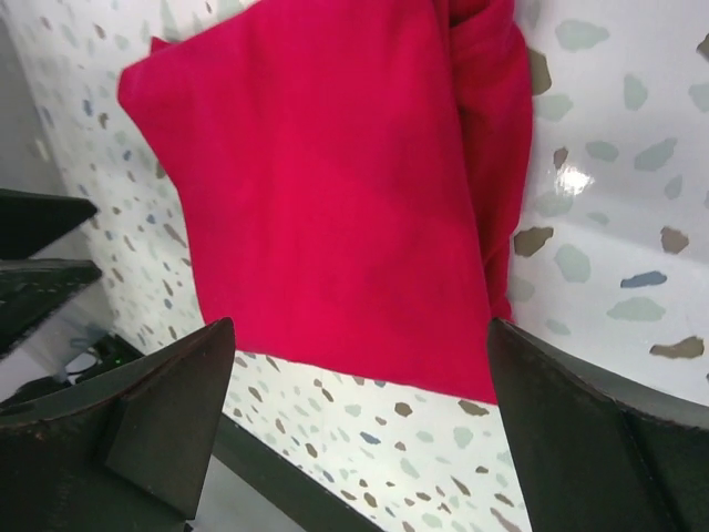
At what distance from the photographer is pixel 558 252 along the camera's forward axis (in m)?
0.189

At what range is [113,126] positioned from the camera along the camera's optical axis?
0.355 metres

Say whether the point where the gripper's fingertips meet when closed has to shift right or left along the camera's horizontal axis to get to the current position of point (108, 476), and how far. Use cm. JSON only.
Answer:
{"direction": "left", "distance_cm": 4.3}

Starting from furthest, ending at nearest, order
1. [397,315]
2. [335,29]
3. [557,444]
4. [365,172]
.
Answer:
[397,315]
[365,172]
[335,29]
[557,444]

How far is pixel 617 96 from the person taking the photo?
0.151m

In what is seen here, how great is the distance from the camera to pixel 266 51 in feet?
0.653

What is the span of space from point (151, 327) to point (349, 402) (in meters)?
0.300

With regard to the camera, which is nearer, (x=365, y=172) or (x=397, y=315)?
(x=365, y=172)

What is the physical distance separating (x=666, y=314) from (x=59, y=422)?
201 mm

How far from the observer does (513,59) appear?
15.4cm

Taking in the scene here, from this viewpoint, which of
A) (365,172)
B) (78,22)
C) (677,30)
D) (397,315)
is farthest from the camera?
(78,22)

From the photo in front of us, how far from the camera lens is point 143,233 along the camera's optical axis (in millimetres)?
412

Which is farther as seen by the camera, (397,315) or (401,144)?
(397,315)

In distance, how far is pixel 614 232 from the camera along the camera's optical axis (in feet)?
0.564

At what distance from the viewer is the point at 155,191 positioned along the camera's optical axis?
0.364m

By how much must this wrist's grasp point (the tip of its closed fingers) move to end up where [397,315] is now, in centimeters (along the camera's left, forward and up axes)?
(-1.8, 6.1, -0.2)

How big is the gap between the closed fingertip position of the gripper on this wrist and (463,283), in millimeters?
58

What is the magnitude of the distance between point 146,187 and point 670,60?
366 millimetres

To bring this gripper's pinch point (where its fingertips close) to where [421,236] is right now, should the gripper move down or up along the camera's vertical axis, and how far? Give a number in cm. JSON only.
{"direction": "up", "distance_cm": 3.3}

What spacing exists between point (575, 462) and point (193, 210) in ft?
0.874

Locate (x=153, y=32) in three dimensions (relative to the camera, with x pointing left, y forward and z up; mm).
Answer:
(133, 273, 152)

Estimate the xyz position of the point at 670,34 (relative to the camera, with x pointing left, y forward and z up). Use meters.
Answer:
(-0.097, 0.135, 0.075)

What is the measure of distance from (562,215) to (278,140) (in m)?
0.137

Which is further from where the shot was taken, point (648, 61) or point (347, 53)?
point (347, 53)

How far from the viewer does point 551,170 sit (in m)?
0.175

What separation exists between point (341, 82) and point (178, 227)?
246mm

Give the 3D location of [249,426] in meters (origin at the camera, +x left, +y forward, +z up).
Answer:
(0.125, 0.480, -0.169)
